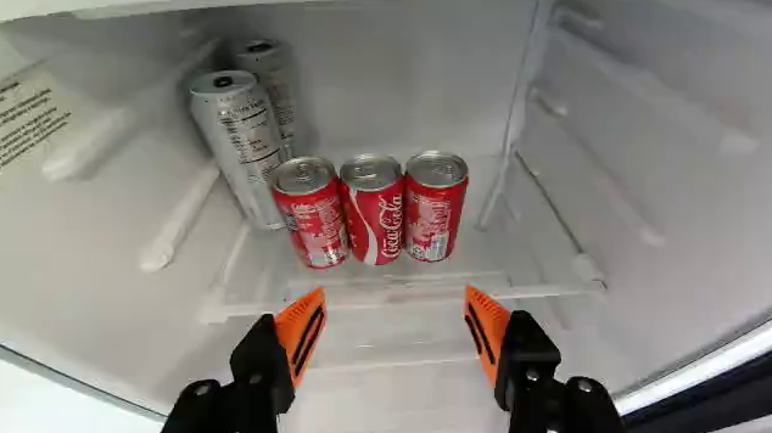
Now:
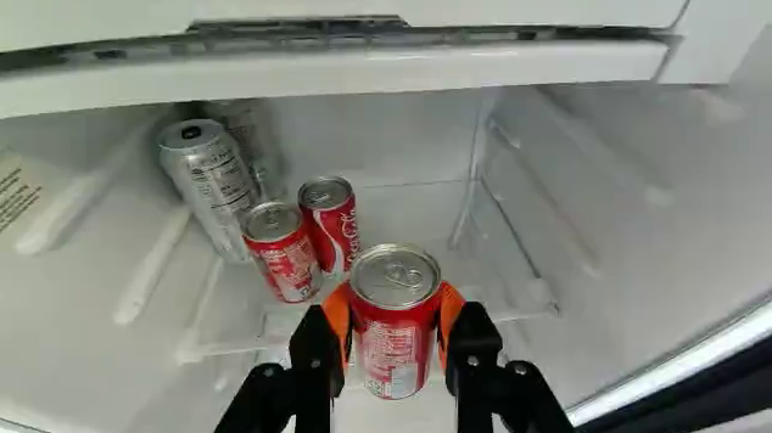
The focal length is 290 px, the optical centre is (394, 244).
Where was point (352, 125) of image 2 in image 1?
[383, 92]
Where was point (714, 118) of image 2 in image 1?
out of view
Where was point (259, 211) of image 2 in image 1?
[289, 165]
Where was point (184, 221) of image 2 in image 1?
[212, 179]
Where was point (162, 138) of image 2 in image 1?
[195, 85]
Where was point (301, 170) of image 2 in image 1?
[329, 143]
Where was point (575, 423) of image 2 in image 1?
[618, 410]
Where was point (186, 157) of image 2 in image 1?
[217, 104]
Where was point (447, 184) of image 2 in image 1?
[479, 160]
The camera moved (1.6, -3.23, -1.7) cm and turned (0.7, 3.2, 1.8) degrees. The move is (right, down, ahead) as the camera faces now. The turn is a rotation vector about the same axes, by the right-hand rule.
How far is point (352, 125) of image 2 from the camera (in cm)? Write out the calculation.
Match in image 1: (383, 92)
Lens distortion: small
Corrected for the turn = (383, 92) rotated by (-0.7, -3.2, -1.8) degrees = (362, 97)
Parallax in y = 97 - 125 = -28 px
Pixels from centre = 97 - 244 = -147 px
Depth = (focal length * move down - pixels from centre * move ahead) / parallax = (290 * (-3.23) - (-147) * (-1.7)) / (-28) = (-936.7 - 249.9) / (-28) = -1186.6 / (-28) = 42.4 cm
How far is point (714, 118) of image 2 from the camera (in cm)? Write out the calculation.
Match in image 1: out of view, so can't triangulate
Depth by eye: about 15.8 cm
